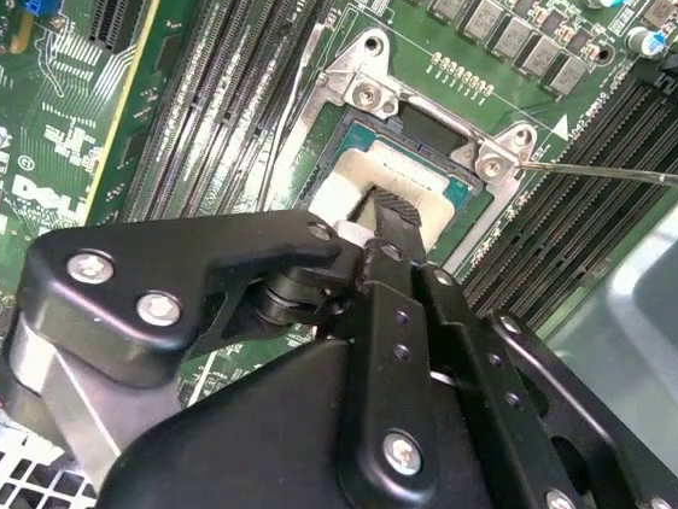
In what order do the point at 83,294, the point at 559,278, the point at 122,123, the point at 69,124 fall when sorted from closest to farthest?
the point at 83,294 → the point at 122,123 → the point at 69,124 → the point at 559,278

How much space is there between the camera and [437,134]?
15.2 cm

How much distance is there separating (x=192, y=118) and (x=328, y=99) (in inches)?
1.72

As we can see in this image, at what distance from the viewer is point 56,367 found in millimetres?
70

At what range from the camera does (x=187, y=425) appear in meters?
0.06

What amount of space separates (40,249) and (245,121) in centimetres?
9.2

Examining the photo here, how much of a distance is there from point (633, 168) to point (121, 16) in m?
0.17

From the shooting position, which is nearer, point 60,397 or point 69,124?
point 60,397

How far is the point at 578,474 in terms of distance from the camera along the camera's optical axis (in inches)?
3.91

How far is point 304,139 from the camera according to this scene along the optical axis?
15.4cm

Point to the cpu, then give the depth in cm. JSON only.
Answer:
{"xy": [392, 167], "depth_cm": 15.3}

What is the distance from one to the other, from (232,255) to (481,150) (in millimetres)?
95

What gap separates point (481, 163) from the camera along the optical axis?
15.2 cm

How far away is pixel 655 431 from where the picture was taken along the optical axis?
14.1 centimetres

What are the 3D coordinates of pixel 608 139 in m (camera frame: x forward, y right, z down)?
(0.153, 0.089, -0.038)

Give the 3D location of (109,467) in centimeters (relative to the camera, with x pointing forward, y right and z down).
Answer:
(6.2, -3.0, 2.7)

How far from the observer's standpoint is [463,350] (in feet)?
0.32

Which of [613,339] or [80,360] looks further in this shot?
[613,339]
